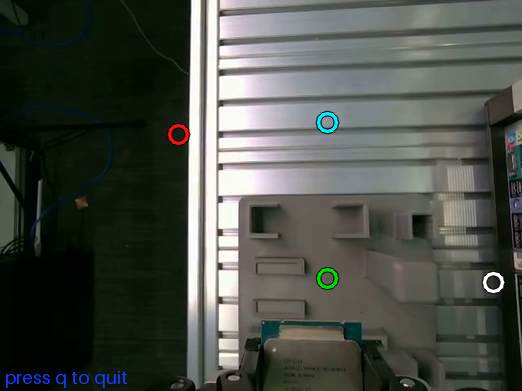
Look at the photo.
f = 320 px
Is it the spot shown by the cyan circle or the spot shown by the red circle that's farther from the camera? spot shown by the red circle
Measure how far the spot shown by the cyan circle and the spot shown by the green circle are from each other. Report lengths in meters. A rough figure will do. 0.2
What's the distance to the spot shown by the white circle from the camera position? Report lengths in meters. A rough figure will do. 0.4
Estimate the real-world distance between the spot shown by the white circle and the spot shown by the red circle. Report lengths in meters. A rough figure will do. 1.1
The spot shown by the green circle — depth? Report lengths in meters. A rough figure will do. 0.4
